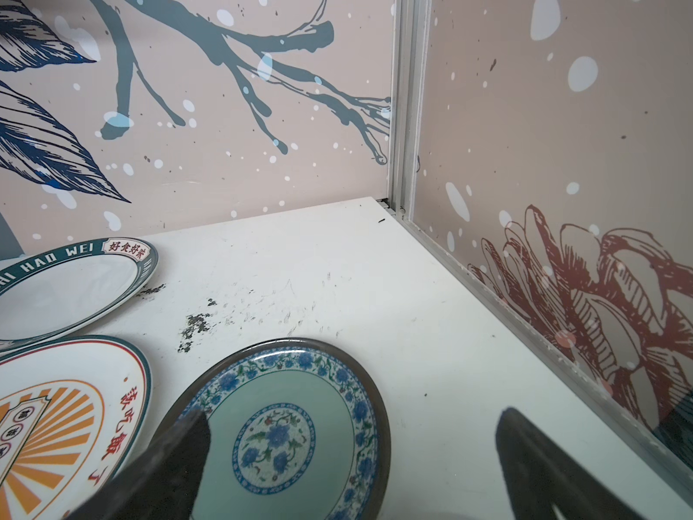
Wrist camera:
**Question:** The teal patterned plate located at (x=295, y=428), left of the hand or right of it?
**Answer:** Left.

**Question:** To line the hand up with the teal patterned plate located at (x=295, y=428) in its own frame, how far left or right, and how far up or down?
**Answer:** 3.9 cm left, 10.5 cm down.

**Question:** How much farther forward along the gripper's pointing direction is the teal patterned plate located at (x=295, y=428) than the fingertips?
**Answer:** Around 7.0 cm.

